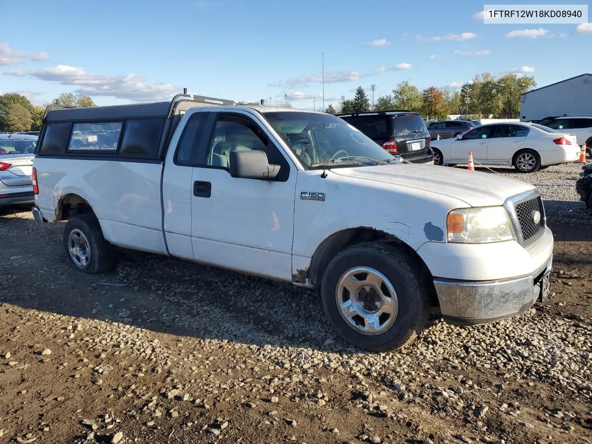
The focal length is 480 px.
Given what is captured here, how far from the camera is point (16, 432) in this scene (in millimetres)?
2865

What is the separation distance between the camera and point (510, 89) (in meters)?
78.2

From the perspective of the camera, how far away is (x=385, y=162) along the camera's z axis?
463cm

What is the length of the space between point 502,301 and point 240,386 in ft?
6.25

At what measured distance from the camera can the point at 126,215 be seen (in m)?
5.29

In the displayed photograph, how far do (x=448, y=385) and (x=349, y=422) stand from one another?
82 centimetres

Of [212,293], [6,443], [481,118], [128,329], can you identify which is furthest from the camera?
[481,118]

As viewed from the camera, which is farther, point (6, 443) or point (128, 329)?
point (128, 329)

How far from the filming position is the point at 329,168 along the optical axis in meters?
4.08

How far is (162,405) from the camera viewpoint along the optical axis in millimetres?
3086

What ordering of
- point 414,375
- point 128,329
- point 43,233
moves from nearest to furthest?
point 414,375 → point 128,329 → point 43,233

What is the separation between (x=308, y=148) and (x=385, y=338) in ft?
5.82

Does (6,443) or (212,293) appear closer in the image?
(6,443)

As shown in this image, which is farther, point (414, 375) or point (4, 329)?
point (4, 329)

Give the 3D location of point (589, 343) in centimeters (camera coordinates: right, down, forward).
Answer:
(230, 95, 377)

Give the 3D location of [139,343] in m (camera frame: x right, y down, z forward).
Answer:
(-1.31, 1.02, 4.03)

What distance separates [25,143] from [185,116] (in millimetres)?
7703

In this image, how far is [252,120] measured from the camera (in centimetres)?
441

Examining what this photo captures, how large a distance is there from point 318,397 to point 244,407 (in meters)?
0.48

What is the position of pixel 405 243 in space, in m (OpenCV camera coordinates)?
(0.82, 0.16, 3.61)

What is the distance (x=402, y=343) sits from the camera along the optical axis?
3.59 m

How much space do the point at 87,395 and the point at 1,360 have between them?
1080 mm

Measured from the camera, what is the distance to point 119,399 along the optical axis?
3188mm
